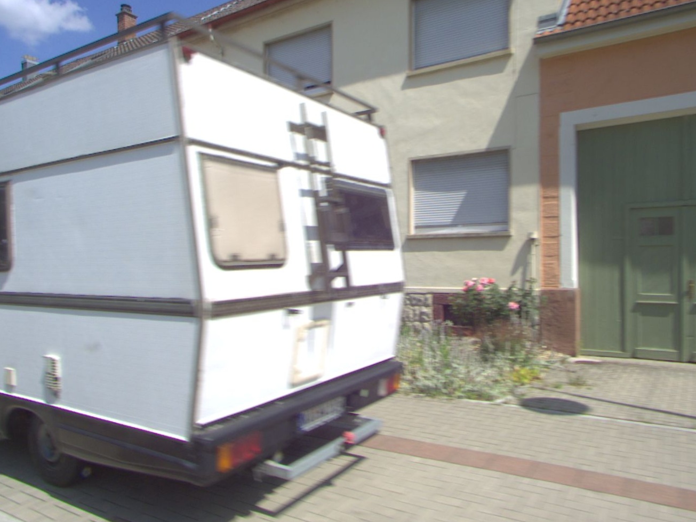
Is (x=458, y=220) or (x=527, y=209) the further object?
(x=458, y=220)

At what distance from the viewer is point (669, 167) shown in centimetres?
750

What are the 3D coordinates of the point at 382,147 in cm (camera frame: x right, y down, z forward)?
(28, -89, 432)

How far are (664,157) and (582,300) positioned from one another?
7.57ft

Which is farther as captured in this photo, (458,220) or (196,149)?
(458,220)

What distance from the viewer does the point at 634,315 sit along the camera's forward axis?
25.4ft

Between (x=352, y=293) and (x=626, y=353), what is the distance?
620cm

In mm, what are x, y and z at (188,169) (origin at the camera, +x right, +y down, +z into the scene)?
(-768, -424, 2547)

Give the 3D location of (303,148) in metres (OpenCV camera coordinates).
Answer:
(-0.28, -0.69, 3.37)

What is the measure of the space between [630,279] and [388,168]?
528 cm

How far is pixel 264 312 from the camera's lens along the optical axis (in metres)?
2.85

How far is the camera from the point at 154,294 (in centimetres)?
272

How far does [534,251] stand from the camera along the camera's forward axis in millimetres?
8314

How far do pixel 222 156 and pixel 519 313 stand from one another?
549 centimetres

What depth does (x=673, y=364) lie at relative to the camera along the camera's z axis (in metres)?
7.37

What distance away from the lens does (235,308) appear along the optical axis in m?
2.66

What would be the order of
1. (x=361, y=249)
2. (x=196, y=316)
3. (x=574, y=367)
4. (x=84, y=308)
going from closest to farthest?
(x=196, y=316) < (x=84, y=308) < (x=361, y=249) < (x=574, y=367)

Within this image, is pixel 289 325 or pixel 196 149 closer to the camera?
pixel 196 149

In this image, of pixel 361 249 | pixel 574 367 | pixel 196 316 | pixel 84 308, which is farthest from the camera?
pixel 574 367

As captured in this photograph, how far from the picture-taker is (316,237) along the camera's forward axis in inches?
132

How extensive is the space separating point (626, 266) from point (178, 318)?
7.23 m

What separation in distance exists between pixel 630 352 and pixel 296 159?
21.9ft

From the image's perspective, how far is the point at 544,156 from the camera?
8274 millimetres
